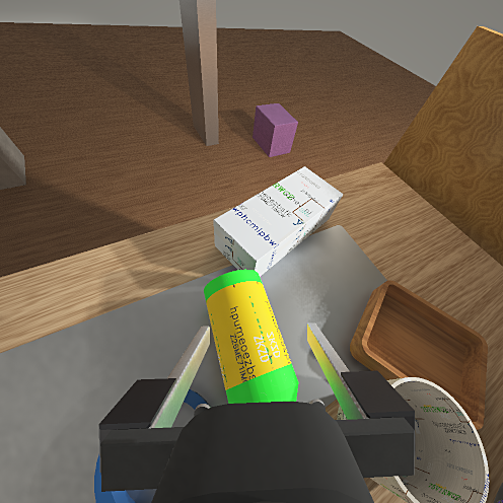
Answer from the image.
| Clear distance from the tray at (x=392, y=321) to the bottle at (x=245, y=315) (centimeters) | 8.8 |
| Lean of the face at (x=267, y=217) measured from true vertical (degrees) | 90 |
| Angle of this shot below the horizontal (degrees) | 58 |
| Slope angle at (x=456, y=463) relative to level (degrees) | 89 |
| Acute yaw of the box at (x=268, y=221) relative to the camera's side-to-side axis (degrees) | 43 |
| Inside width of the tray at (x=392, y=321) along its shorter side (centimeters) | 10.3 |
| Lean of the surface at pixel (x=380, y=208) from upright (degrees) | 90 |
